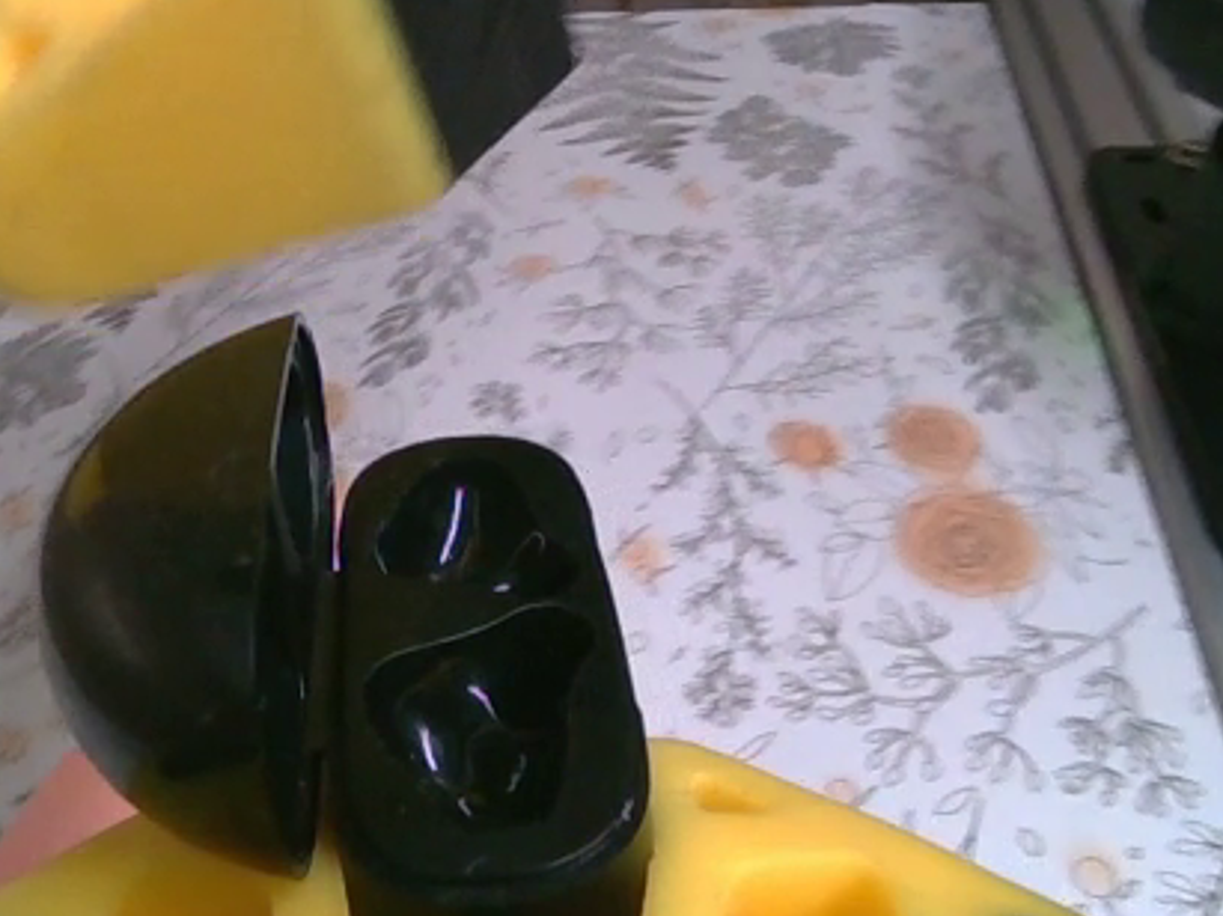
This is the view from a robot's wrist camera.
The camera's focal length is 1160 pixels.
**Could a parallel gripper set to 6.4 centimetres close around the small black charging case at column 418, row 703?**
yes

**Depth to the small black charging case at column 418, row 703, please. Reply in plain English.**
The depth of the small black charging case at column 418, row 703 is 3.0 inches.

